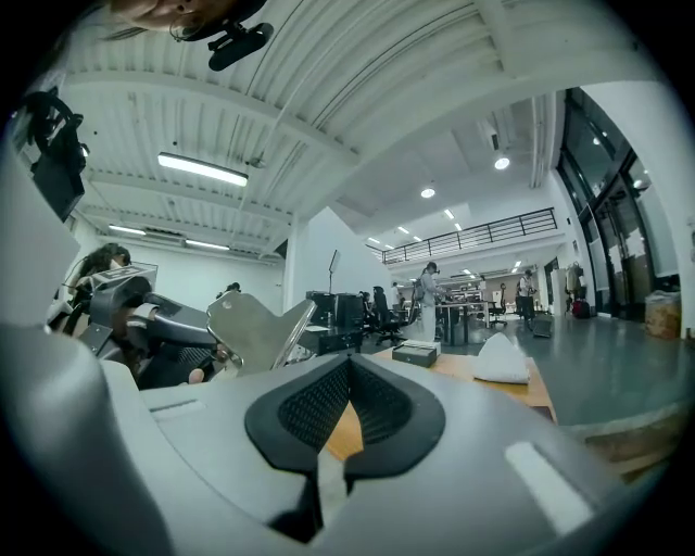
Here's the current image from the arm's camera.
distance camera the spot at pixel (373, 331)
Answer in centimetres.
383.9 centimetres
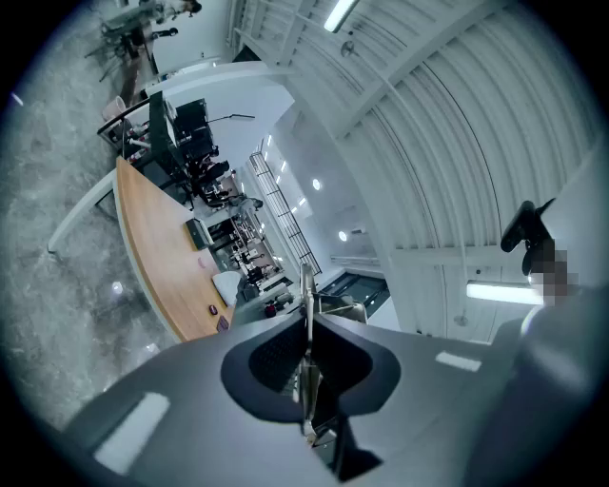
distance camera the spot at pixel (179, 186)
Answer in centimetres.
236.7 centimetres
